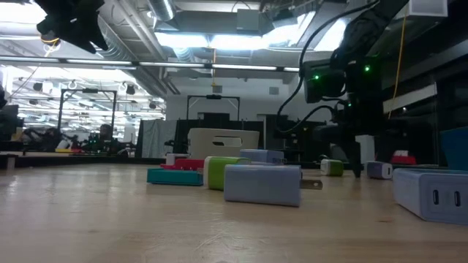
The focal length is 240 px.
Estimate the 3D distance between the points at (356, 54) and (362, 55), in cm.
1.2
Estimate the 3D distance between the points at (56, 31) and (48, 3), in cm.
7.6
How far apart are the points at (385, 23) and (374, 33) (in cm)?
2.9
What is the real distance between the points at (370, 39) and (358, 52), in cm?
2.6
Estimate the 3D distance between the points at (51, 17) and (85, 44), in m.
0.078
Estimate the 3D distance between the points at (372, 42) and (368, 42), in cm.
0.7
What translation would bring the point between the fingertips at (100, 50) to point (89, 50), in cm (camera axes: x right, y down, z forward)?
-2.5, 0.0, 0.0
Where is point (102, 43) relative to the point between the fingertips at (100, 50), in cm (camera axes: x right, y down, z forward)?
1.9, -0.7, -2.5
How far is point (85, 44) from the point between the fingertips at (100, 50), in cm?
3.4
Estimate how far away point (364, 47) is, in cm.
41.1
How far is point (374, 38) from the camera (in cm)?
40.8
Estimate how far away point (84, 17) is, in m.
0.434
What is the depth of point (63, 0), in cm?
45.5
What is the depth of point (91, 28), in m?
0.492
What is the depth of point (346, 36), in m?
0.420
